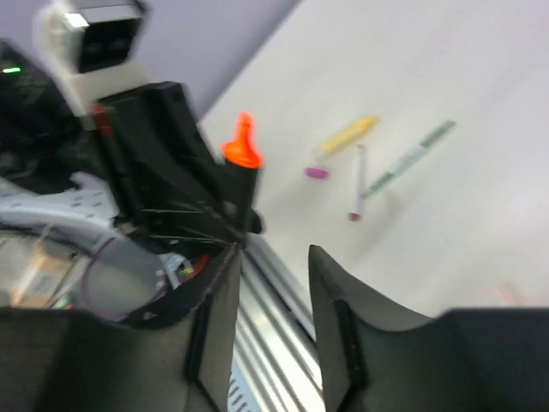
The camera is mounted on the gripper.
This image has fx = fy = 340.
[request] Advance the TCP 10 inches along its approach direction: would it remain short of the white marker seen at column 355, row 214?
[reply] no
[request] How far left or right of the fingertips is the white marker seen at column 355, row 214? (in inches)
[reply] 3.9 inches to the right
